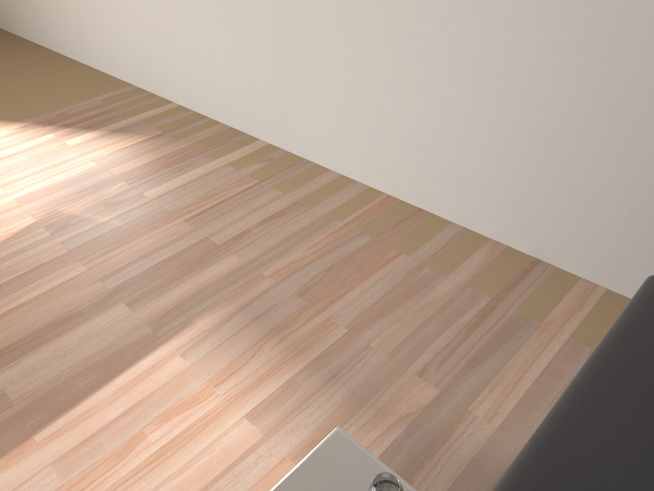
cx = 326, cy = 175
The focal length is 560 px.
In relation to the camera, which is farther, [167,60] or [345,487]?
[167,60]

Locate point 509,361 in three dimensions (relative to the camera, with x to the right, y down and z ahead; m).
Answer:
(0.52, 0.53, 1.61)

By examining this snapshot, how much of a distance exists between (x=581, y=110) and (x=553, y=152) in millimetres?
172

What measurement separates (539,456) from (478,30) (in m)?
1.41

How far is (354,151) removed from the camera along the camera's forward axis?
2.48m

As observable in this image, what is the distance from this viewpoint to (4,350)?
5.79 ft

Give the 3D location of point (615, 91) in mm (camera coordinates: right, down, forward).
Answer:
(812, -236, 1579)

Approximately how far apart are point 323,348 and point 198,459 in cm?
47

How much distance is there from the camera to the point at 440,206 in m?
2.24

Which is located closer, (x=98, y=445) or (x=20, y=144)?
(x=98, y=445)

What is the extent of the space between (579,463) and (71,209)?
2.31 metres

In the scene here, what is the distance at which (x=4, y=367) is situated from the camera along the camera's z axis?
5.60 feet

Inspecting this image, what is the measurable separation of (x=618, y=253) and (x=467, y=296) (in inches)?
19.1

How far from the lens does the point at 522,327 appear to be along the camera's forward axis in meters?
1.72

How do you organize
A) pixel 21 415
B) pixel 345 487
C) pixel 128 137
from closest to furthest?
pixel 345 487 → pixel 21 415 → pixel 128 137

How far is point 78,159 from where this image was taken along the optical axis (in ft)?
9.51

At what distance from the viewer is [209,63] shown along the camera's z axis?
3043 mm

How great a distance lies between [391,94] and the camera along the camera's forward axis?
7.17ft

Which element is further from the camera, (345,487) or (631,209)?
(631,209)

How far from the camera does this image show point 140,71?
3.69m

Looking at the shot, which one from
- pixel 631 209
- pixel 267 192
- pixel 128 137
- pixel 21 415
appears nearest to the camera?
pixel 21 415

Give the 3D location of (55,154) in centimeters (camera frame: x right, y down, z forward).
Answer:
(-143, -11, 297)

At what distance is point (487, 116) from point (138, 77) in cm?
259
